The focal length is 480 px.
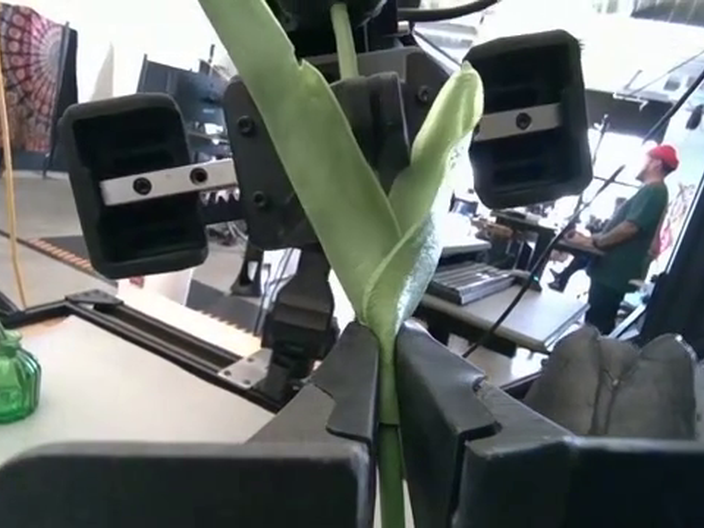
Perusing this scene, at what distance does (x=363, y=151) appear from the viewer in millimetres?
111

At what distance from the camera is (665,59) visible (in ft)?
12.260

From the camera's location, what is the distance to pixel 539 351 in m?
0.978

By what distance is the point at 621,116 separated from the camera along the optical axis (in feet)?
13.397

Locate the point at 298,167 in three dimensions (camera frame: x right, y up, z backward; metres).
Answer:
(-0.012, 0.022, -0.107)

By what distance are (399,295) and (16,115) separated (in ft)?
19.365

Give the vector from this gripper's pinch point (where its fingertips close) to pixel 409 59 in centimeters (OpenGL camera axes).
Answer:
(1.3, 8.9, -5.2)

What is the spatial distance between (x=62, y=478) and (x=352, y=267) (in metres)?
0.076

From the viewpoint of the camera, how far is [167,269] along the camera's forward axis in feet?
0.578

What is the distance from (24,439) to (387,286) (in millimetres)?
503

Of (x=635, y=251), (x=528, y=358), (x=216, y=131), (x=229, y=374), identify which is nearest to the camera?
(x=229, y=374)

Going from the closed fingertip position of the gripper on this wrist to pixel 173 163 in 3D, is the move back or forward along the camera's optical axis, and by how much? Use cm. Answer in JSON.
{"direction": "forward", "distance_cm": 6.9}

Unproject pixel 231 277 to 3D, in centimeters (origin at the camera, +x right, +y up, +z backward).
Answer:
(-95.6, -11.0, -371.9)

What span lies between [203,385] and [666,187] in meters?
3.337

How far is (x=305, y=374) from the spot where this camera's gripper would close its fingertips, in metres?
0.514

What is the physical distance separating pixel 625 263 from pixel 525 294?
217.3 cm

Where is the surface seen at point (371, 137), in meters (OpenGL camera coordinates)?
(0.005, 0.030, -0.113)

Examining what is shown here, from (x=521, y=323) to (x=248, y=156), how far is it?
0.992 metres

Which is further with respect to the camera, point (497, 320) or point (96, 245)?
point (497, 320)

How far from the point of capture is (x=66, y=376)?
1.832 feet

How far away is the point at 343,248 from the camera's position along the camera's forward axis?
4.14 inches

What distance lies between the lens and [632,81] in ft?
12.854

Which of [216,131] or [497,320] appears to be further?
[216,131]

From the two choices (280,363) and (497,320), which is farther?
(497,320)

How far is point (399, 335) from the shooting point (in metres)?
0.096

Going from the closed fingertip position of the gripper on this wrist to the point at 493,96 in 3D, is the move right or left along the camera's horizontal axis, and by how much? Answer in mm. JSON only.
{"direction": "right", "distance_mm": 50}

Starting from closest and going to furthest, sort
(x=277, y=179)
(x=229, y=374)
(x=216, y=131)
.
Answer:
(x=277, y=179)
(x=229, y=374)
(x=216, y=131)
